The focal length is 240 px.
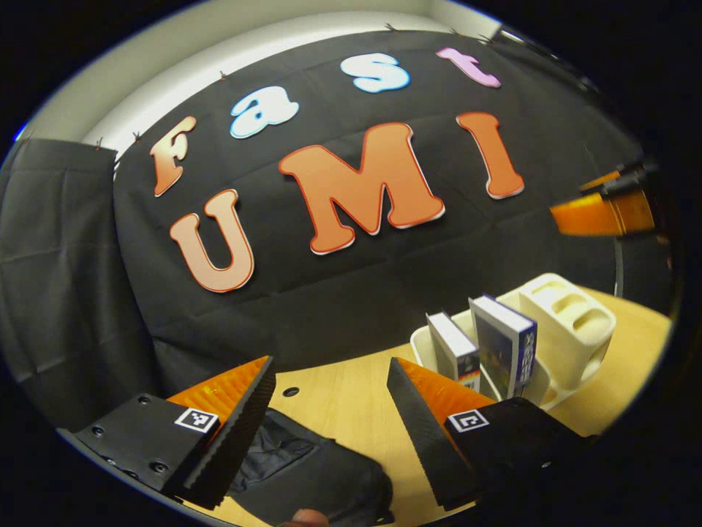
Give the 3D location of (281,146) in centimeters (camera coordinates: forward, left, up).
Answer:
(56.2, 18.7, 37.5)

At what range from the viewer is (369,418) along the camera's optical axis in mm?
424

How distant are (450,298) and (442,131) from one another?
0.559 metres

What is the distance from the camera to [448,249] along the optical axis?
624mm

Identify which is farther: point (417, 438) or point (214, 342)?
point (214, 342)

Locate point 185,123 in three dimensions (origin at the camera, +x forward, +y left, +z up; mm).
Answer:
(554, 594, 608)

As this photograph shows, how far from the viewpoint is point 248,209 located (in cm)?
60.7

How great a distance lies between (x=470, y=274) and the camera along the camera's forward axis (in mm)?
646

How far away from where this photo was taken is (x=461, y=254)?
62.7 centimetres

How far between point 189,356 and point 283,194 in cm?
79.7

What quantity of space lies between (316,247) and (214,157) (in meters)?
0.478

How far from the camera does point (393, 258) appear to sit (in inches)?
25.17

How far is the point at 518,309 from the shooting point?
435 millimetres

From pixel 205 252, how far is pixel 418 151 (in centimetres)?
72.7

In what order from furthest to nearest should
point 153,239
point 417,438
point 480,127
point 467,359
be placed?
point 153,239
point 480,127
point 467,359
point 417,438

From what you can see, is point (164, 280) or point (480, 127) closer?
point (480, 127)

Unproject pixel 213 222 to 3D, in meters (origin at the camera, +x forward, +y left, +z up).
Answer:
(0.633, 0.428, 0.152)

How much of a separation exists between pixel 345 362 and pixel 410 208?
590mm

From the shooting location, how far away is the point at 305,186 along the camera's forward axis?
0.582m

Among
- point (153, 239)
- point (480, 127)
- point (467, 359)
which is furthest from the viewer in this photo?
point (153, 239)

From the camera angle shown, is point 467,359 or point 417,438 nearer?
point 417,438

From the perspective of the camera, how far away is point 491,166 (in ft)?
1.787

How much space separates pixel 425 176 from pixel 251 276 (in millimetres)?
595
